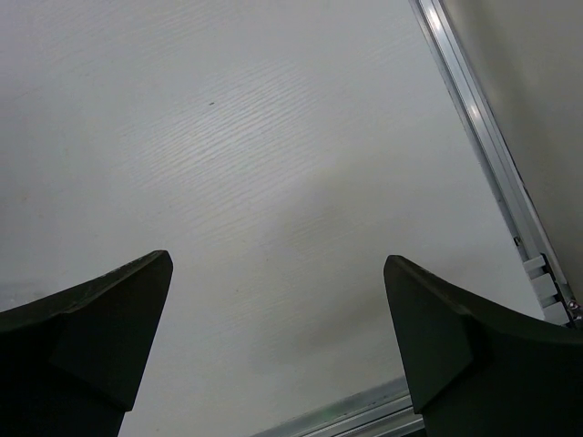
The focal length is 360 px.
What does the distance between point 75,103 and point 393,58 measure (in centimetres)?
29.1

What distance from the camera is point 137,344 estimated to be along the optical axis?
120 millimetres

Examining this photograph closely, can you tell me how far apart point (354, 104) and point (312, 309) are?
18.7cm

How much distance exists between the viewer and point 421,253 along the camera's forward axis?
0.317m

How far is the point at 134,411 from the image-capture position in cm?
34.4

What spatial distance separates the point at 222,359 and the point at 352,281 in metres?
0.142

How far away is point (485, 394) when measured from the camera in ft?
0.241

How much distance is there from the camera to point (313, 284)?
0.324 m

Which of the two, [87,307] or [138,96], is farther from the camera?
[138,96]

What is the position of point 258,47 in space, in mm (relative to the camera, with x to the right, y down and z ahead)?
(-30, -155, 312)

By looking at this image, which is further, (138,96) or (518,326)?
(138,96)

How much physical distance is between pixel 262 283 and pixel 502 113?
262 mm

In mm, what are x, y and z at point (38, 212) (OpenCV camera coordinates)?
(-241, -11, 336)

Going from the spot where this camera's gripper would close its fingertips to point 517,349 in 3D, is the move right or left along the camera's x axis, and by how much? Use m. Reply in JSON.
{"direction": "right", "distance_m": 0.047}

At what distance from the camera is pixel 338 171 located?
316 millimetres

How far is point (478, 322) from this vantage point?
0.079m

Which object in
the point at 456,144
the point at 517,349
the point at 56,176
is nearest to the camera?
the point at 517,349

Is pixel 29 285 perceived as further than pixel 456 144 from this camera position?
Yes

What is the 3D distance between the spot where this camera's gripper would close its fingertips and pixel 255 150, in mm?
190

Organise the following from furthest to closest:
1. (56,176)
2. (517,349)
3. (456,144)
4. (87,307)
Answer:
(56,176)
(456,144)
(87,307)
(517,349)

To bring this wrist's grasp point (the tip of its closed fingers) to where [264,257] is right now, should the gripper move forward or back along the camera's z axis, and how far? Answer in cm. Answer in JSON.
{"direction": "forward", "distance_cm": 17.6}

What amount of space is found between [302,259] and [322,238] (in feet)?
0.082

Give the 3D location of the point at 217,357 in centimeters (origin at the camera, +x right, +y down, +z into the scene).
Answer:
(-7.0, 12.6, 33.5)

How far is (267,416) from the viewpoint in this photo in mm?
336

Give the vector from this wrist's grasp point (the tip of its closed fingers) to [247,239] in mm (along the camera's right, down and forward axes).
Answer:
(-34, -2, 176)

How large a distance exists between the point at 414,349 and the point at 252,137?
0.246 m

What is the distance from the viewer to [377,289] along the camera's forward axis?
1.054ft
